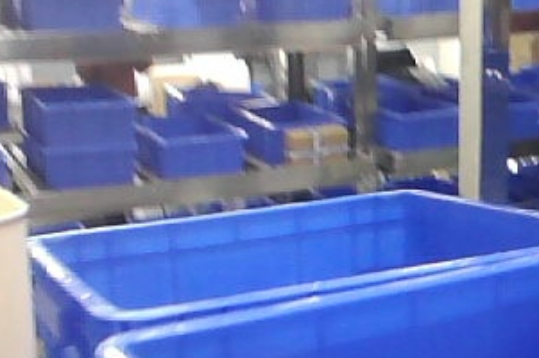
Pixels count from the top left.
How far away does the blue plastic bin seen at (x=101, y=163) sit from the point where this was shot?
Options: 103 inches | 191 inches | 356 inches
103 inches
